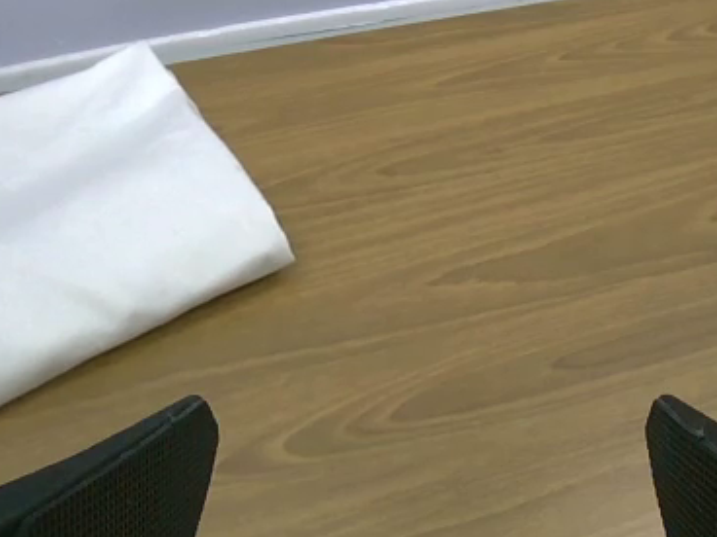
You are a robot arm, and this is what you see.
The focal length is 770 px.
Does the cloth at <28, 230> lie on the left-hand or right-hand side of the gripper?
Left
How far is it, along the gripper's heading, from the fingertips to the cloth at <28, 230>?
8.6in
